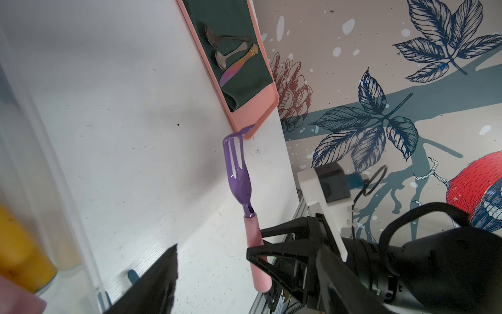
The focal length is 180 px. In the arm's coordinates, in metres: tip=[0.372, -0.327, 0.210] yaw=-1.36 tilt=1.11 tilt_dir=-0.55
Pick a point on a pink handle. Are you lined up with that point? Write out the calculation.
Pink handle: at (262, 280)
Spot straight below the gripper: (112, 224)
Offset right in the image: about 0.113 m
Offset up in the image: about -0.060 m
Image right, in the arm's axes = (cos(yaw), sin(yaw)) = (cos(-1.36), sin(-1.36)) = (0.209, -0.978)
Image up, in the arm's axes = (-sin(yaw), cos(yaw)) = (0.978, 0.209)
Move = offset right * image right + offset up * image up = 0.113 * (0.209, -0.978) + (-0.060) * (0.978, 0.209) = (-0.035, -0.123) m
New position = tip + move = (0.372, -0.327) + (-0.035, -0.123) = (0.337, -0.450) m
Length of the move = sqrt((-0.035)^2 + (-0.123)^2) = 0.128 m
Lined up (within 0.02 m)? 0.128 >= 0.02, so no
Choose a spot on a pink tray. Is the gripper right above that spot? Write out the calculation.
Pink tray: at (253, 112)
Spot straight below the gripper: (112, 224)
Offset right in the image: about 0.281 m
Offset up in the image: about 0.237 m
Image right, in the arm's axes = (cos(yaw), sin(yaw)) = (cos(-1.36), sin(-1.36)) = (0.209, -0.978)
Image up, in the arm's axes = (-sin(yaw), cos(yaw)) = (0.978, 0.209)
Move = offset right * image right + offset up * image up = 0.281 * (0.209, -0.978) + 0.237 * (0.978, 0.209) = (0.291, -0.225) m
New position = tip + move = (0.372, -0.327) + (0.291, -0.225) = (0.663, -0.552) m
Length of the move = sqrt(0.291^2 + (-0.225)^2) = 0.368 m
Lined up (within 0.02 m)? 0.368 >= 0.02, so no
